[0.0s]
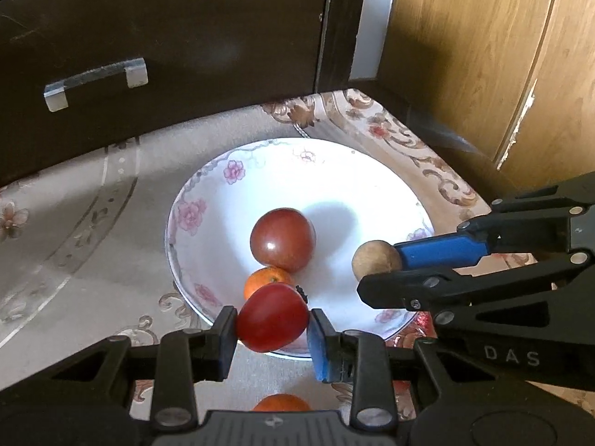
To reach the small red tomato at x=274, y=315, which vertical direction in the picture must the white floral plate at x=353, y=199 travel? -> Down.
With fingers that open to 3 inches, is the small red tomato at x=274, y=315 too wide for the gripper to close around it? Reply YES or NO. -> NO.
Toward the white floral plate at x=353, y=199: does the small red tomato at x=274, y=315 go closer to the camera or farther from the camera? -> Farther.
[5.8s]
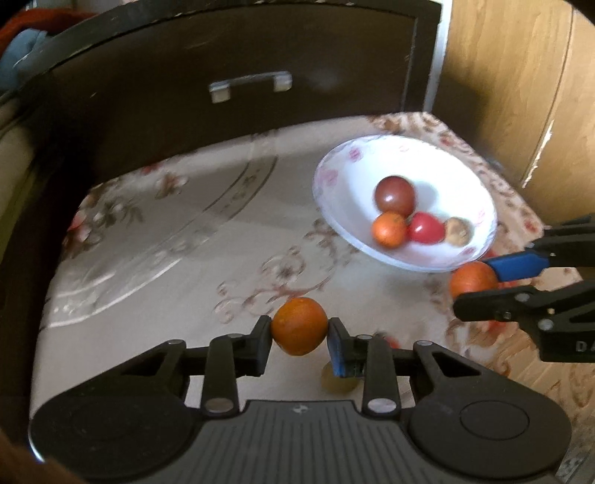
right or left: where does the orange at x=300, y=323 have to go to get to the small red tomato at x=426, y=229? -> Right.
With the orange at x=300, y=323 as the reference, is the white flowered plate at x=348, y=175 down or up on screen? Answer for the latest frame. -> Up.
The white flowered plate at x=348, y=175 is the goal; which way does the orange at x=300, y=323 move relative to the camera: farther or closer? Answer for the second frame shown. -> Farther.
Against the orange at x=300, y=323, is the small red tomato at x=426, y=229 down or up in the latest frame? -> Up.
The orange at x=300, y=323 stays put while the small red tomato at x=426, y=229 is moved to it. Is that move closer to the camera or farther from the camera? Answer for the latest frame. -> Closer.
